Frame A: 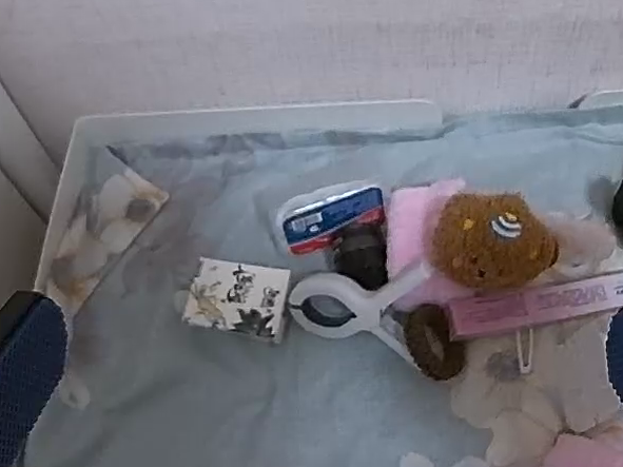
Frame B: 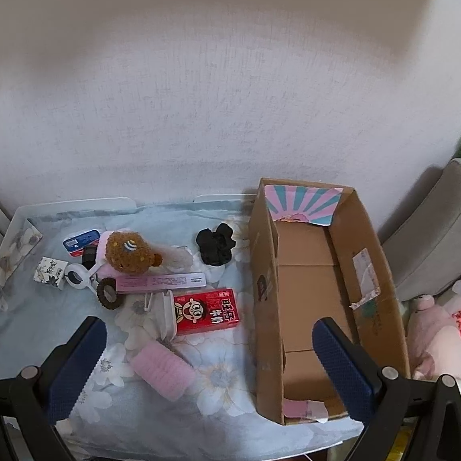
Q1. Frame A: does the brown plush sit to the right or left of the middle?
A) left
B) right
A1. B)

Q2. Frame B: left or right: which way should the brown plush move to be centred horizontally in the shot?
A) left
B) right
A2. B)

